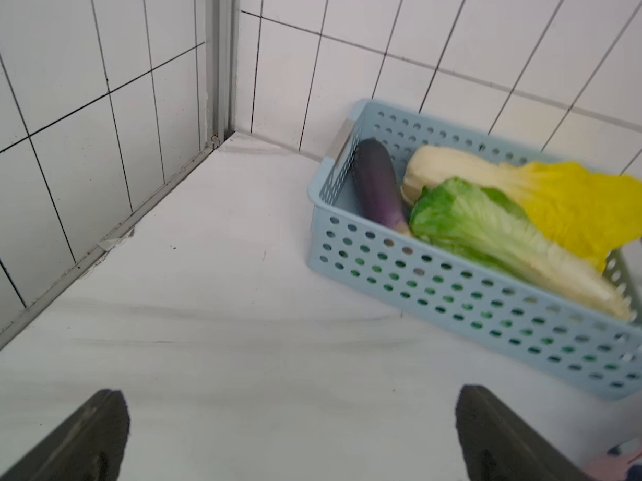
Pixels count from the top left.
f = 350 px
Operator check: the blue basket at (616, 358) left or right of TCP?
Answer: Right, no doubt.
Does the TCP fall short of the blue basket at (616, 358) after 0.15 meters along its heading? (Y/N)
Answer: N
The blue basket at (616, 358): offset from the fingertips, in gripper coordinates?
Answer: Move 0.244 meters right, 0.116 meters down and 0.110 meters forward.
